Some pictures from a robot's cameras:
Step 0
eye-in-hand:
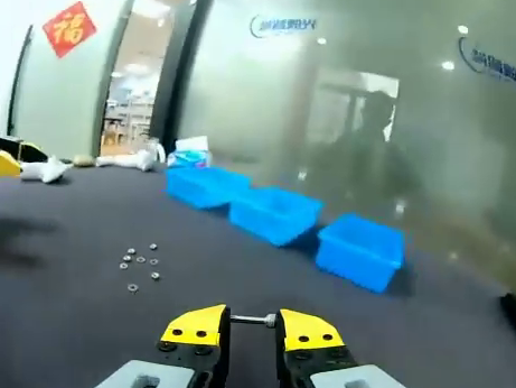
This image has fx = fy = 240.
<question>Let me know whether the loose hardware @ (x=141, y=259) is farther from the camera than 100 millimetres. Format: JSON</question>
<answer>{"value": true}</answer>
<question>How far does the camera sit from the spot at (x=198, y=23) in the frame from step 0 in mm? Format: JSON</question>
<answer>{"value_mm": 789}</answer>
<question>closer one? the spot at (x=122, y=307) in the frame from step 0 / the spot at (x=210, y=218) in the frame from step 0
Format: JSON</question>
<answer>{"value": "spot at (x=122, y=307) in the frame from step 0"}</answer>
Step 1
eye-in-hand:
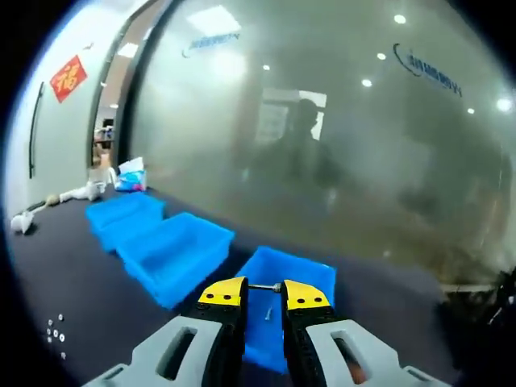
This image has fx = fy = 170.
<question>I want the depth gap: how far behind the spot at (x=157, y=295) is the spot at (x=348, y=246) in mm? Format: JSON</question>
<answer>{"value_mm": 205}</answer>
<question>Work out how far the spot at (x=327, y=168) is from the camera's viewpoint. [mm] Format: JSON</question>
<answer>{"value_mm": 336}</answer>
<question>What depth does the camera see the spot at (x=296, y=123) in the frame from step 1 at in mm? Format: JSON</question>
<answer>{"value_mm": 334}</answer>
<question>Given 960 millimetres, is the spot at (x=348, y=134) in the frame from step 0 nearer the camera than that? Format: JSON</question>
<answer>{"value": true}</answer>
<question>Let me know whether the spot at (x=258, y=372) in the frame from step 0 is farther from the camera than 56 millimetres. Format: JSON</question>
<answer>{"value": true}</answer>
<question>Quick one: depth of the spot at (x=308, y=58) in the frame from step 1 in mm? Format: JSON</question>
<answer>{"value_mm": 281}</answer>
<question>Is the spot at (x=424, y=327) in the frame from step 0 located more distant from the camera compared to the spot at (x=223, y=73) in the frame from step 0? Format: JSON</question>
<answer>{"value": false}</answer>
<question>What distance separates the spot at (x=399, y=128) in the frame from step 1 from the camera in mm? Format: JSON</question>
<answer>{"value_mm": 255}</answer>
